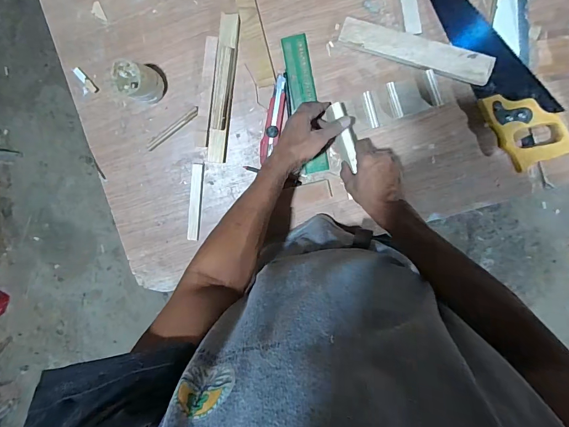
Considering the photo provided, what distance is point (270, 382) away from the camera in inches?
9.30

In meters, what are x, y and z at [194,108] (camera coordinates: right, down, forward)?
(-0.174, -0.202, 0.628)

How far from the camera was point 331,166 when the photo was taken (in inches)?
25.73

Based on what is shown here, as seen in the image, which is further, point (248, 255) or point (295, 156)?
point (295, 156)

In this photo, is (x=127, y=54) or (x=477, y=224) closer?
(x=127, y=54)

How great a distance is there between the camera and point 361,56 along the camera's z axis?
0.623 metres

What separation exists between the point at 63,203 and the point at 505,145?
155.9 cm

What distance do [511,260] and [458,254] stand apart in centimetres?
119.3

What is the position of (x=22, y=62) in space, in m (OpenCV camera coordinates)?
(-1.139, -0.657, 1.331)

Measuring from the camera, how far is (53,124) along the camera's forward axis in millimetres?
1356

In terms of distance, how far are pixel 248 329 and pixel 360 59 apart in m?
0.525

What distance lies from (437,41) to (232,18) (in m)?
0.363

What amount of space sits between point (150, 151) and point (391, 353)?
551 millimetres

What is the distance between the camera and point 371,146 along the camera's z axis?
2.144 feet

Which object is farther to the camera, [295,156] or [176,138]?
[176,138]

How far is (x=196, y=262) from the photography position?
16.12 inches

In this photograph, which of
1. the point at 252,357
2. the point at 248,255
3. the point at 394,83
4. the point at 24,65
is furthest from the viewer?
the point at 24,65

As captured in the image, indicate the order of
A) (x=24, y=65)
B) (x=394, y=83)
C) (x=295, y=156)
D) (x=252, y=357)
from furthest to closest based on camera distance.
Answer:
(x=24, y=65) → (x=394, y=83) → (x=295, y=156) → (x=252, y=357)

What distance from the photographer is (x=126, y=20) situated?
61.3cm

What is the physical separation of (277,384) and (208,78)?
0.544 meters

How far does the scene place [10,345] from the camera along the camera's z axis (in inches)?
62.60

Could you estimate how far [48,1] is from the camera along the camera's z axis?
591mm

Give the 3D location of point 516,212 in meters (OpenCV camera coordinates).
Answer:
(0.865, -0.014, 1.407)
